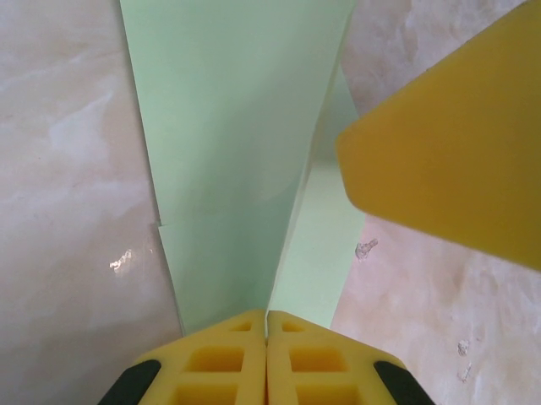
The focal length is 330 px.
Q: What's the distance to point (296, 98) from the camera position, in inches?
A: 5.2 inches, roughly.
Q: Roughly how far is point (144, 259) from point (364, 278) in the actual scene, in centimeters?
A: Around 8.2 centimeters.
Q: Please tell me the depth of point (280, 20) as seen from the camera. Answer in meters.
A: Looks like 0.139 meters.
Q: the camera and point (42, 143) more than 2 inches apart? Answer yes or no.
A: yes
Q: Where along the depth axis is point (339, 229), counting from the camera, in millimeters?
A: It's roughly 127 millimeters from the lens.
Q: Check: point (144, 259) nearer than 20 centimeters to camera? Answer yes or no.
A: yes
